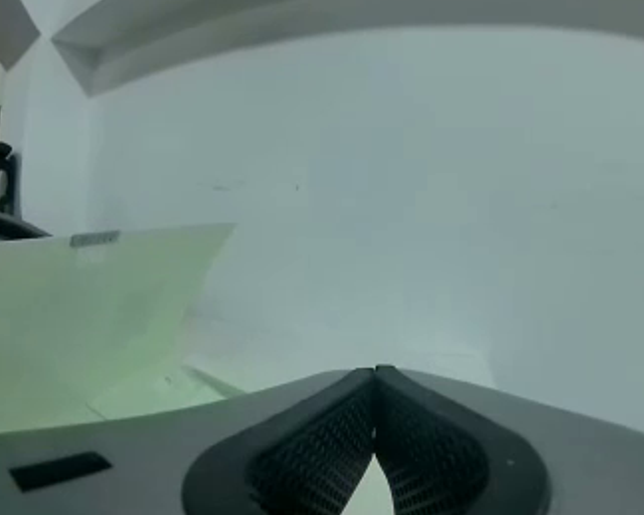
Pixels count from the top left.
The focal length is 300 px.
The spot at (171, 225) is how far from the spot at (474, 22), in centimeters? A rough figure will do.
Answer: approx 73 cm
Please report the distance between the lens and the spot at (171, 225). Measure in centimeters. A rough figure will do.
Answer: About 67 cm.
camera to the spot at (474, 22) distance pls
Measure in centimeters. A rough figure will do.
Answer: It's about 36 cm away.
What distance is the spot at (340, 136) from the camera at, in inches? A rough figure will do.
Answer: Looks like 19 in.
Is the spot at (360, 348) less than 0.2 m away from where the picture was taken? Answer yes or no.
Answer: no
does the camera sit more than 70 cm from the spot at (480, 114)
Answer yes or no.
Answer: no
